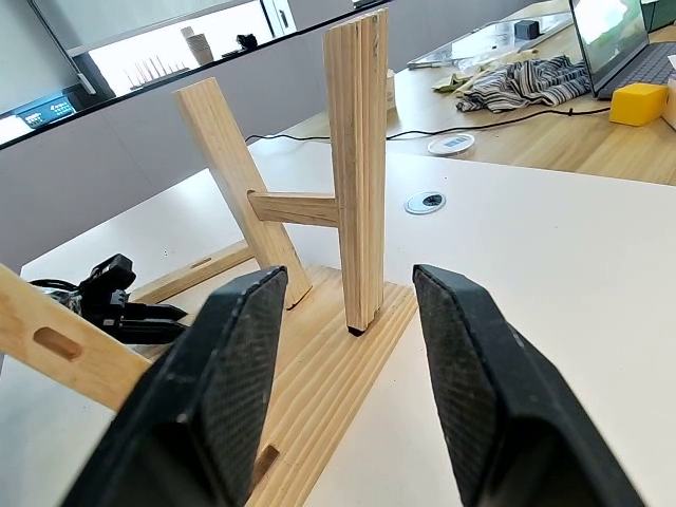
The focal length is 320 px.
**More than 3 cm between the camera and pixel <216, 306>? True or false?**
True.

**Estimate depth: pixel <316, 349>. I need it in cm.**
Around 27.8 cm.

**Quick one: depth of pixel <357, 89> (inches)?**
Around 6.3 in.

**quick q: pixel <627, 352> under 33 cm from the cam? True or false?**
True.

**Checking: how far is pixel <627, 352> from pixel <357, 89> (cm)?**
Around 25.5 cm.

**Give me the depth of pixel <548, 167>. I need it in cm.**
Around 47.5 cm.

